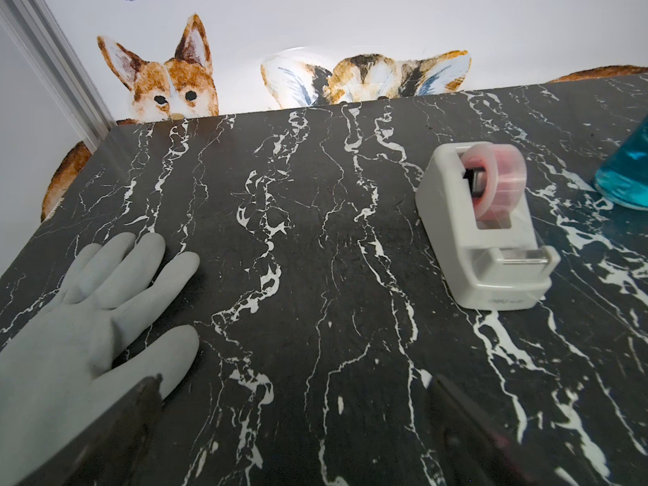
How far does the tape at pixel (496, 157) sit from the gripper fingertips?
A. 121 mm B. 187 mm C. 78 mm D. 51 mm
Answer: B. 187 mm
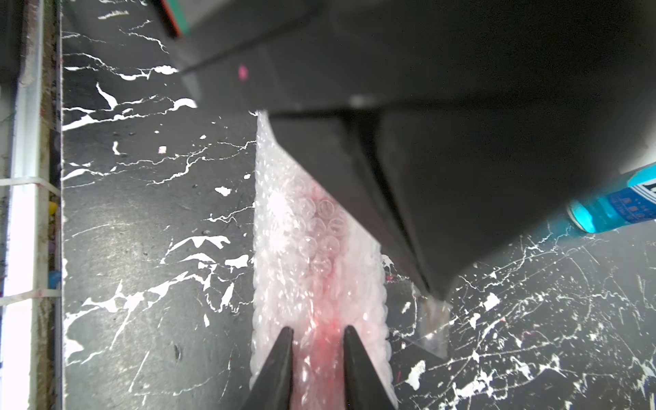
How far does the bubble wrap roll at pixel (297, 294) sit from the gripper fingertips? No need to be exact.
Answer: 19 mm
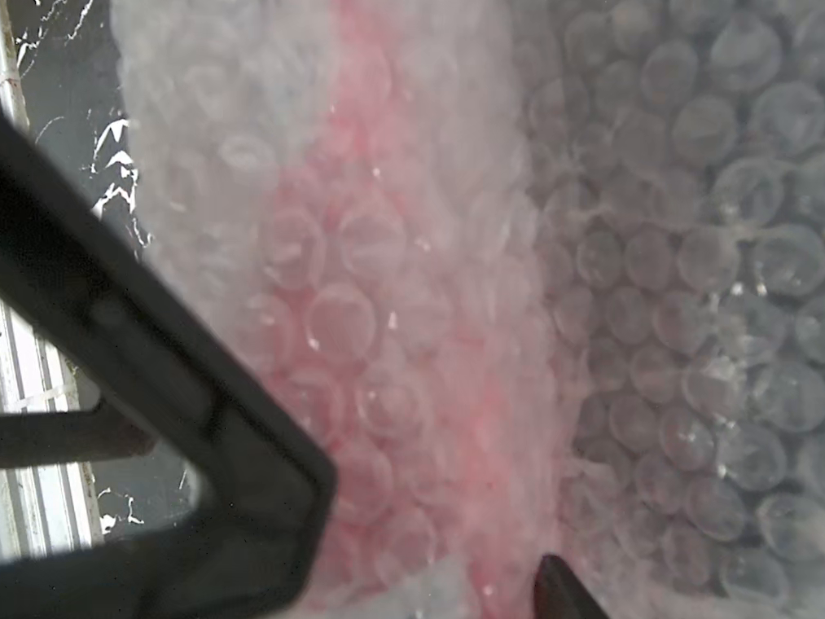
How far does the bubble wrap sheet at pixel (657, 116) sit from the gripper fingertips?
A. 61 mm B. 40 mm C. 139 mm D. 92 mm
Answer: D. 92 mm
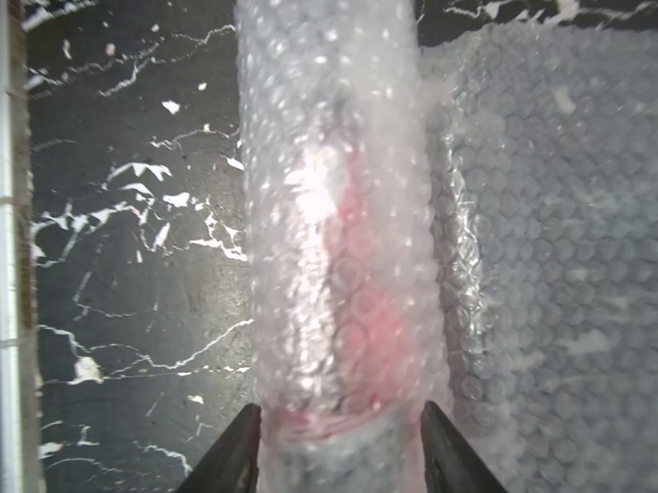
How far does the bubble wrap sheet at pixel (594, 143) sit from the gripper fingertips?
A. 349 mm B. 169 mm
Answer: B. 169 mm
